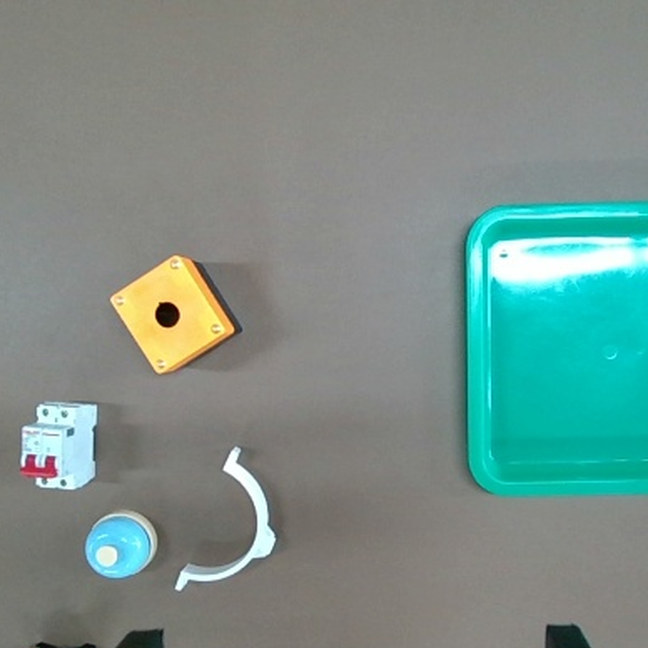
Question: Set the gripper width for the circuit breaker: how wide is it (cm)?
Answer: It measures about 6.3 cm.

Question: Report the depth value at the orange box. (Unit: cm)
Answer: Maybe 56.1 cm.

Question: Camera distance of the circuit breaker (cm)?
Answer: About 56.8 cm from the camera.

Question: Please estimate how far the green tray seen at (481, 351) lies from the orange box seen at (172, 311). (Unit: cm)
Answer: ~27.5 cm

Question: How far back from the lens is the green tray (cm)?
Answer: Approximately 58.7 cm.

